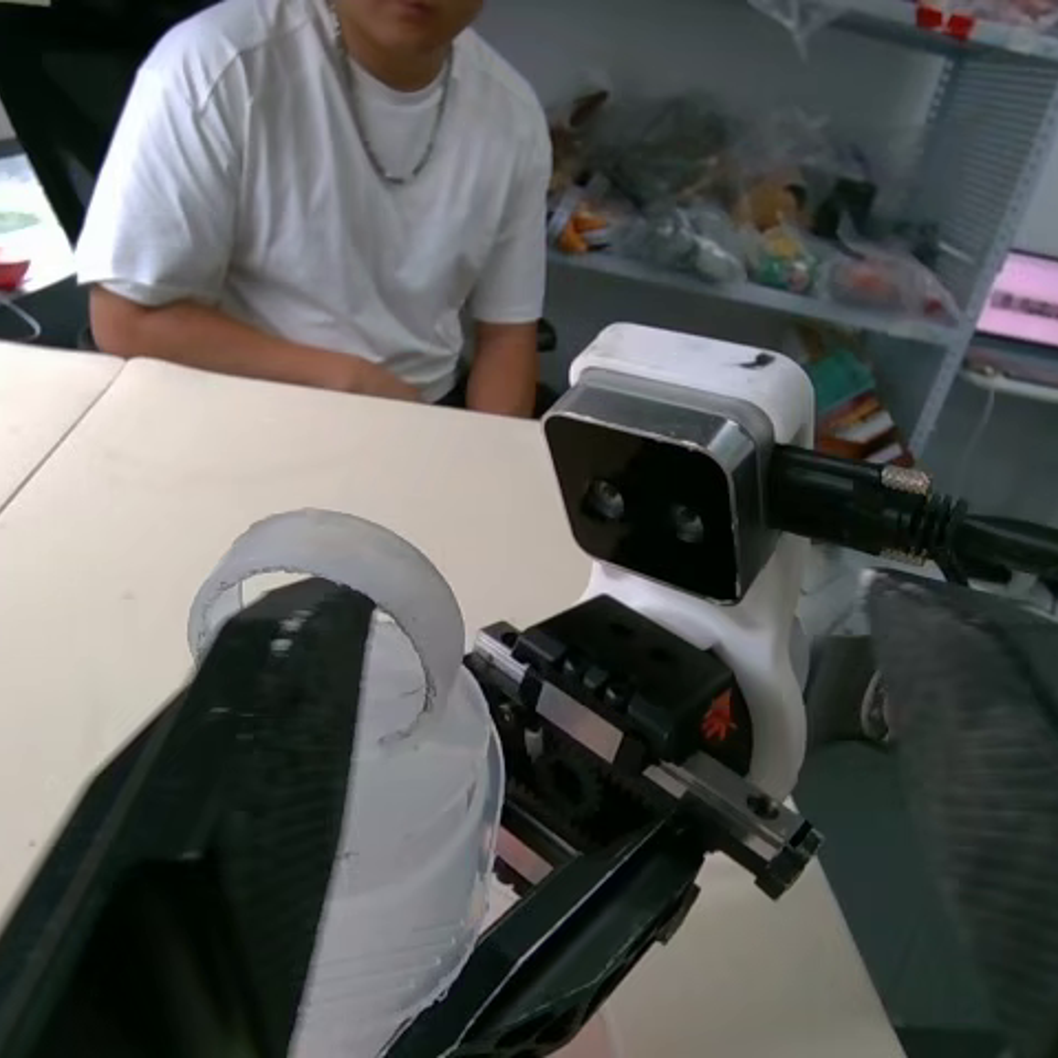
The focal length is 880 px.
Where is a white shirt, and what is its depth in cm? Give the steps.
Location: (327, 177)
Edge pixels: (128, 108), (542, 245)
Span in pixels = √((542 - 128)² + (245 - 108)²) = 436 px
Physical span ≈ 47.3 cm
Depth = focal length · physical span / span in pixels = 880 · 47.3 / 436 = 95.5 cm
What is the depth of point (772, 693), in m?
0.18
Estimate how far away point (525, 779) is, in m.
0.18
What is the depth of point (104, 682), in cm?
35.9
